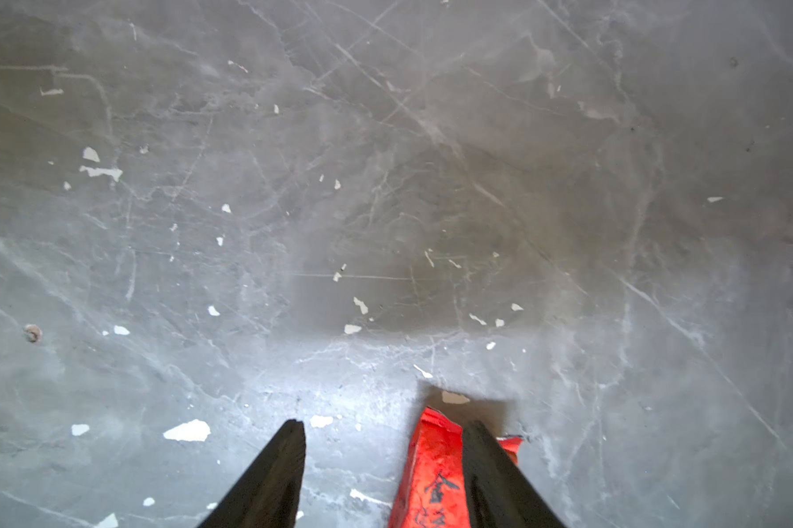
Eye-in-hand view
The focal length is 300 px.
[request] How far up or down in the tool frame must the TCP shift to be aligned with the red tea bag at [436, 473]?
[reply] down 0.072 m
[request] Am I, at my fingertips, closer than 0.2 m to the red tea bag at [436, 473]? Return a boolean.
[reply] true
